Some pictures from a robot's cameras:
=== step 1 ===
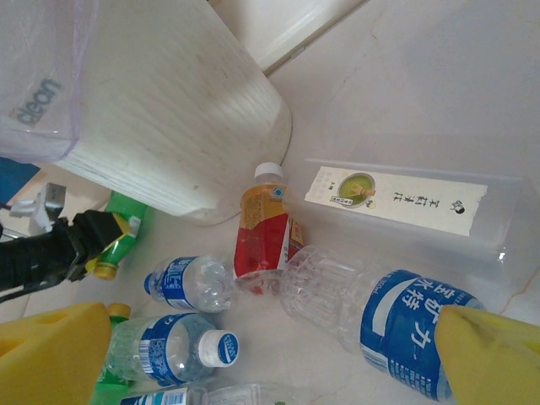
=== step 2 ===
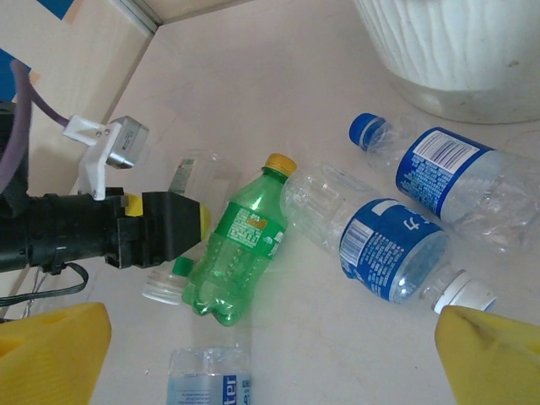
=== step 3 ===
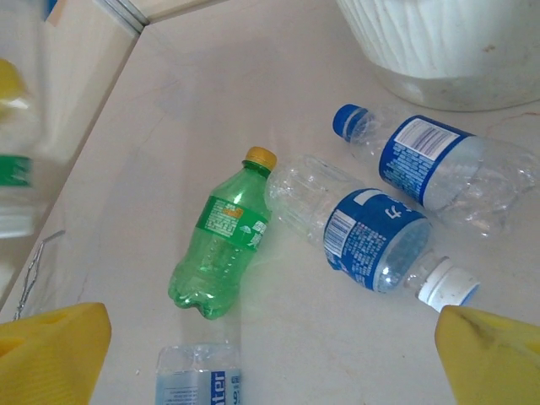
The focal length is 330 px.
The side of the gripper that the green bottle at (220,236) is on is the left.
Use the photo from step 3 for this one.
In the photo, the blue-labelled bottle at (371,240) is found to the right of the gripper.
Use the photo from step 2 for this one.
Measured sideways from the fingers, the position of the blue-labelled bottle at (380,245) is 69mm right.
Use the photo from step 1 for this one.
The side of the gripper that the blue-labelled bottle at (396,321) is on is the right.
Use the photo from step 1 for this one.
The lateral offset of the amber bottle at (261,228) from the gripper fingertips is 9mm left.
